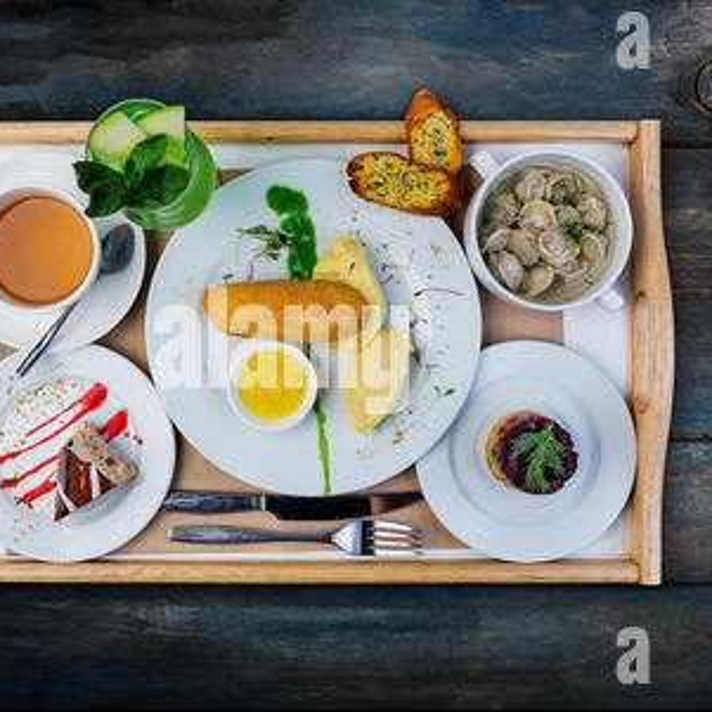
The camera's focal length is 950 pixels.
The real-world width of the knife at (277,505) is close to 1.7 cm.
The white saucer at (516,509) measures 17.4 cm across.
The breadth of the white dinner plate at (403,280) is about 26.8 cm.
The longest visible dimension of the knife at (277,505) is 20.3 cm.
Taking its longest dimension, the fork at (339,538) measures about 20.2 cm.
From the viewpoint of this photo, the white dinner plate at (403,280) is 77.6 cm away.
